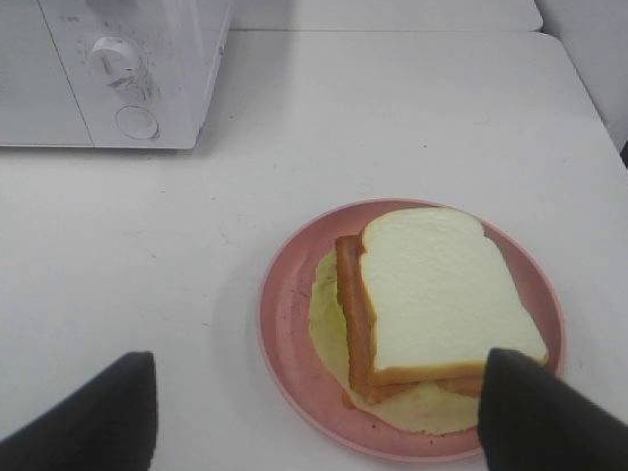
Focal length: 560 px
Q: Say the depth of the pink plate near (284,324). Answer in m. Roughly is fine. Digits only.
A: 0.40
Q: The pink plate near (284,324) sideways from the fingers: how far? Answer in m. Roughly is fine. Digits only. Count left as positive.
A: 0.02
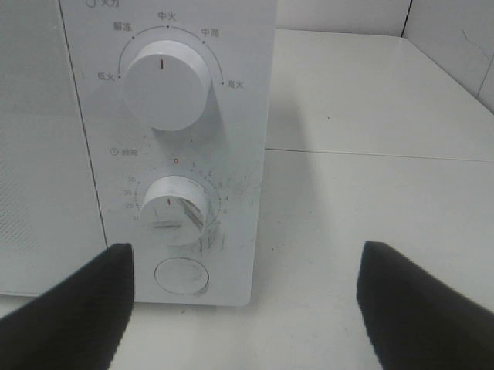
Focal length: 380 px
Q: Say the depth of the power knob near (166,85). Answer in m. Roughly is fine. Digits only.
A: 0.17
Q: The power knob near (166,85) sideways from the fingers: how far? Answer in m. Roughly is fine. Digits only. Positive means left.
A: 0.03
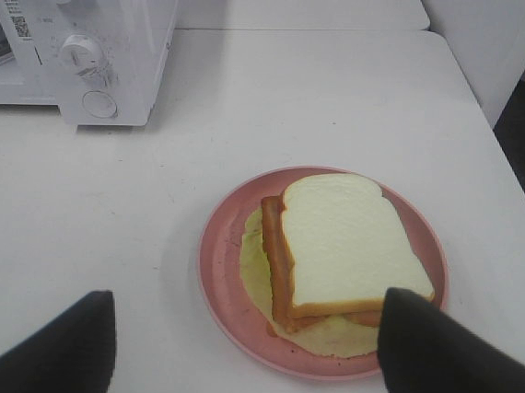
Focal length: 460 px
Q: Say the depth of the round pink plate near (229,277). Answer in m. Roughly is fine. Digits only.
A: 0.39
Q: The sandwich near (349,243) sideways from the fingers: how far? Answer in m. Roughly is fine. Digits only. Positive means left.
A: -0.09
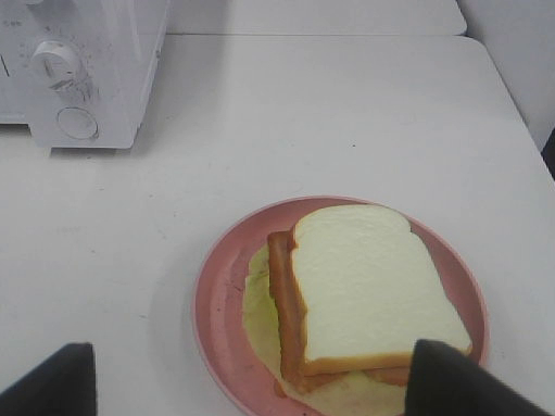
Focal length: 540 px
Q: Say the depth of the sandwich near (361,299). Answer in m. Roughly is fine. Digits only.
A: 0.36
Q: The sandwich near (361,299) sideways from the fingers: how far? Answer in m. Roughly is fine. Digits only. Use signs: + is left.
A: -0.08
